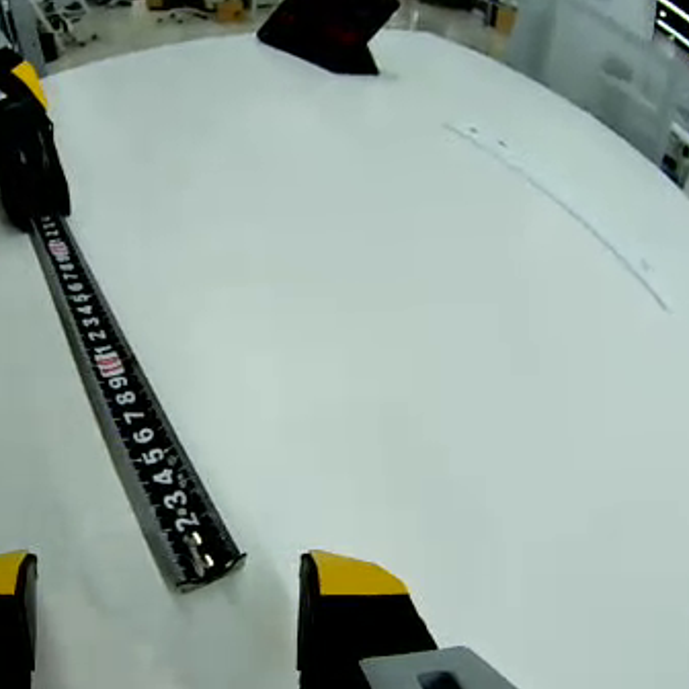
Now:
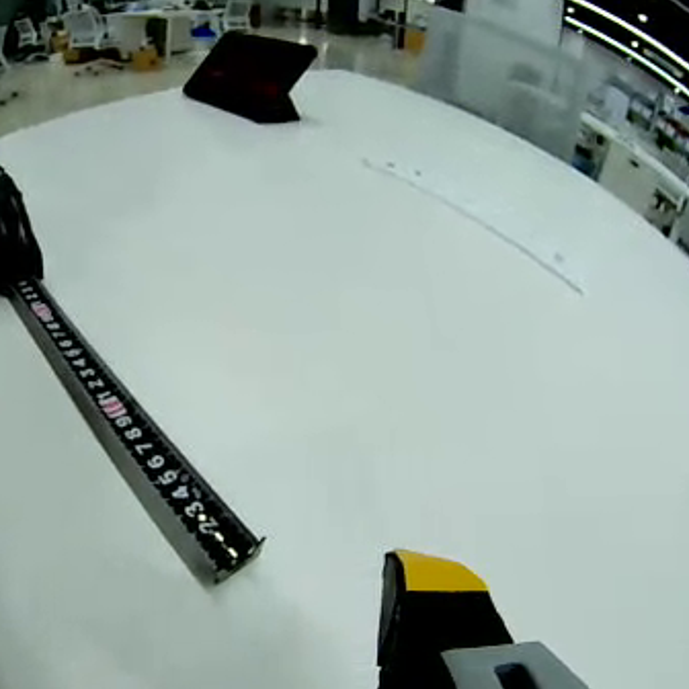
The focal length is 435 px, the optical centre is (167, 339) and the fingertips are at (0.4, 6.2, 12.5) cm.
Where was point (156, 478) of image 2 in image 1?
[139, 456]
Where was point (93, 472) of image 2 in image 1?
[77, 433]
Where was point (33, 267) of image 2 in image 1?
[60, 203]
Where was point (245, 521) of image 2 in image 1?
[229, 525]
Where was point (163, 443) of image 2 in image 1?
[155, 414]
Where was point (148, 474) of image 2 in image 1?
[131, 449]
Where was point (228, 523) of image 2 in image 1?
[210, 525]
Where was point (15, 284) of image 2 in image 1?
[37, 219]
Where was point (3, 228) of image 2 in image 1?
[22, 158]
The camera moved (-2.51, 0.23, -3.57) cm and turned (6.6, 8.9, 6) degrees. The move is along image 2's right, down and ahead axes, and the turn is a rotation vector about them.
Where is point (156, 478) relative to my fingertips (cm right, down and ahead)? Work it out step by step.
In image 1: (139, 456)
Lens distortion: small
Corrected for the turn = (139, 456) rotated by (-6.6, -8.9, -6) degrees = (83, 521)
Parallax in x = 83 - 156 = -73 px
Pixels from centre = 83 - 167 = -84 px
Depth = (focal length × move right - pixels from centre × move ahead) / parallax = (435 × (-2.51) - (-84) × (-3.57)) / (-73) = (-1091.85 - 299.88) / (-73) = -1391.73 / (-73) = 19.1 cm
Right of the camera ≈ -0.5 cm
Down from the camera ≈ 6.3 cm
From the fingertips = (right, down, depth) - fingertips = (-0.5, 6.3, 19.1) - (0.4, 6.2, 12.5) = (-0.9, 0.1, 6.6) cm
Is that point where the fingertips would close? no
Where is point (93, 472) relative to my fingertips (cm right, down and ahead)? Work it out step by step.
In image 1: (77, 433)
Lens distortion: small
Corrected for the turn = (77, 433) rotated by (-6.6, -8.9, -6) degrees = (13, 506)
Parallax in x = 13 - 93 = -80 px
Pixels from centre = 13 - 167 = -154 px
Depth = (focal length × move right - pixels from centre × move ahead) / parallax = (435 × (-2.51) - (-154) × (-3.57)) / (-80) = (-1091.85 - 549.78) / (-80) = -1641.63 / (-80) = 20.5 cm
Right of the camera ≈ -3.7 cm
Down from the camera ≈ 6.6 cm
From the fingertips = (right, down, depth) - fingertips = (-3.7, 6.6, 20.5) - (0.4, 6.2, 12.5) = (-4.1, 0.4, 8.0) cm
Is that point where the fingertips would close? no
